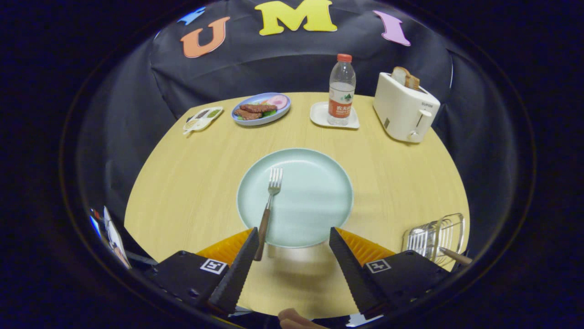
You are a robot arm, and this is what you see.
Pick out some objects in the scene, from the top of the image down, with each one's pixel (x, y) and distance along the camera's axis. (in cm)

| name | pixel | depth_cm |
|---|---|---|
| plastic water bottle | [342, 77] | 25.4 |
| blue oval plate | [257, 98] | 50.3 |
| brown grilled meat | [252, 108] | 42.3 |
| white toaster | [406, 114] | 25.4 |
| white square plate | [319, 114] | 43.1 |
| brown grilled meat | [246, 115] | 41.5 |
| fork with brown handle | [275, 180] | 28.8 |
| light green plate | [315, 195] | 26.5 |

